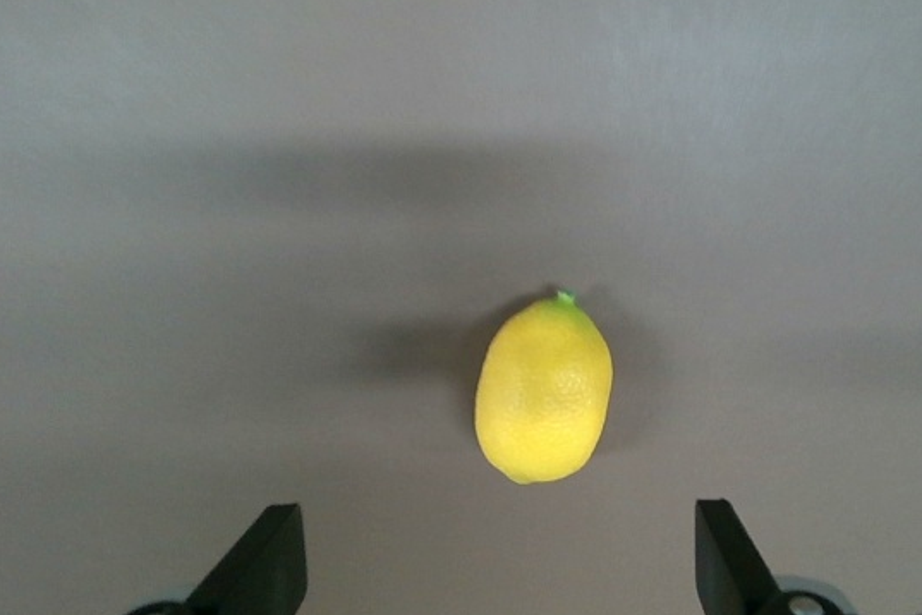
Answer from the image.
The side-to-side move that centers the gripper on the lemon is 1.3 centimeters right.
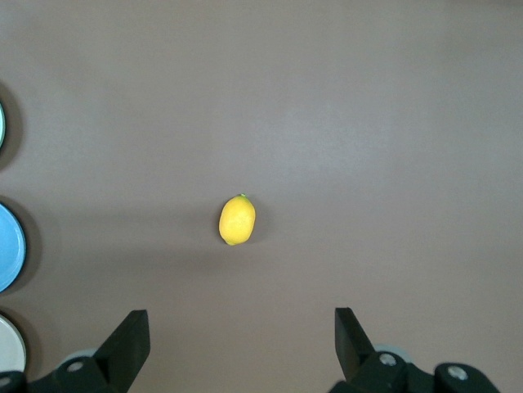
The side-to-side move that centers the gripper on the lemon is 2.7 centimeters left.
